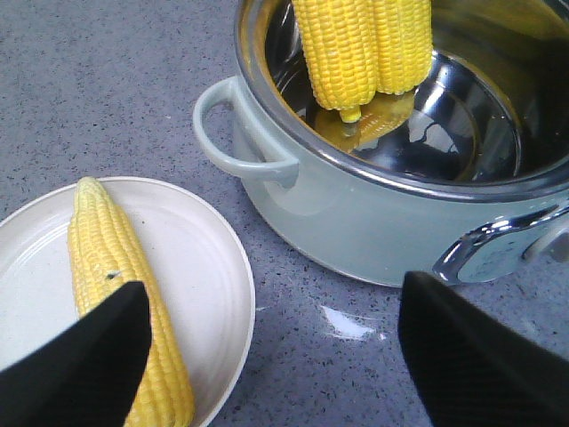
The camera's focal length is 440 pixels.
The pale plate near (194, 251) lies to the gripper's left.
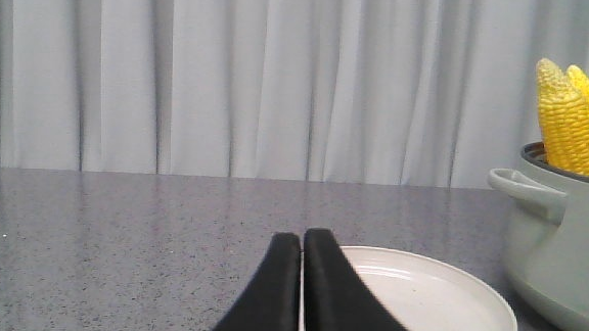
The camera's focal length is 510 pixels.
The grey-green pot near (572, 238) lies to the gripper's right.
